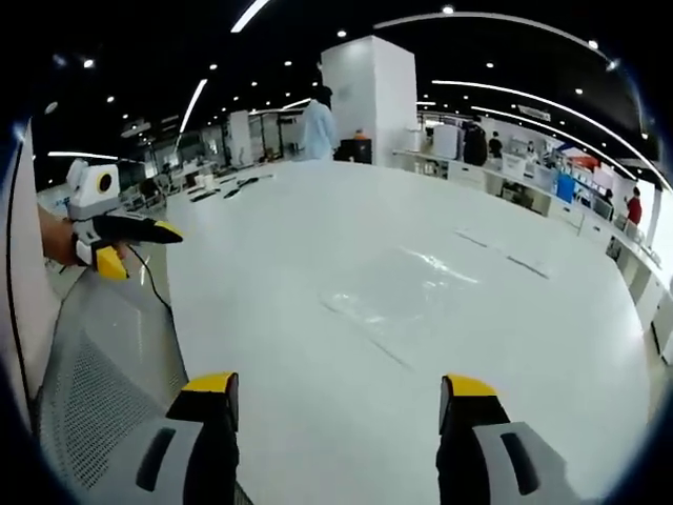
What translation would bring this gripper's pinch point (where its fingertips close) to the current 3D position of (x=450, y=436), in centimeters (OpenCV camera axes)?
(3.0, 0.6, -7.1)

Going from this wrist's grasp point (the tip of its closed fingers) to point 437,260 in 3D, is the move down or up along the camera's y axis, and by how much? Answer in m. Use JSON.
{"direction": "up", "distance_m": 0.073}

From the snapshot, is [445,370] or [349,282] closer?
[445,370]

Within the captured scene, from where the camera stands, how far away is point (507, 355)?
0.201m

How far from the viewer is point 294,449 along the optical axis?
14.5 centimetres

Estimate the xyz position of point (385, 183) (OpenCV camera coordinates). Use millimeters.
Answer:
(194, -355, 847)

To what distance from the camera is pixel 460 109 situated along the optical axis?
4.183 m

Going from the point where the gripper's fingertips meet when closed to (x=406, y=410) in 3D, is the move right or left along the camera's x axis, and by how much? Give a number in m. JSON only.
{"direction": "right", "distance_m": 0.053}

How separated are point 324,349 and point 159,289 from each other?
0.350 metres

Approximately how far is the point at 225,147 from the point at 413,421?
21.752 ft

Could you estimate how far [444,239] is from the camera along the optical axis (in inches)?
17.29

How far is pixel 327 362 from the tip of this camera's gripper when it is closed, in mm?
108

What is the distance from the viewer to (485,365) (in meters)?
0.197

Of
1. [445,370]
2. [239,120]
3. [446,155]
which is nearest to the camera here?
[445,370]

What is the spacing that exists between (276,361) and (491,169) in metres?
2.504

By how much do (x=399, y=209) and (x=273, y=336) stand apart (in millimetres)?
482

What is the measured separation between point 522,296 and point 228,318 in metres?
0.465

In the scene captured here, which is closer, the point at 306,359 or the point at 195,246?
the point at 306,359

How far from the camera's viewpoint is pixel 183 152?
13.858 feet

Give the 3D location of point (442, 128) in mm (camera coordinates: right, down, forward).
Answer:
(1159, -1574, 1903)

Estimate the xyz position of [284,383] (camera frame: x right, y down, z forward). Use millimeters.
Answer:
(-55, 116, 203)

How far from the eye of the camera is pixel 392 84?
6.940ft

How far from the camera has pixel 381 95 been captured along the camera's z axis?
212.2cm

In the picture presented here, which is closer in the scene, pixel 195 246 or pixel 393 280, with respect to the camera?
pixel 393 280

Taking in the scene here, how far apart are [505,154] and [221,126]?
632.0 centimetres

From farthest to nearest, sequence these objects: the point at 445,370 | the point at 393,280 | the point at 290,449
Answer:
the point at 393,280, the point at 445,370, the point at 290,449

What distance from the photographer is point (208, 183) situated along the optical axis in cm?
108.4
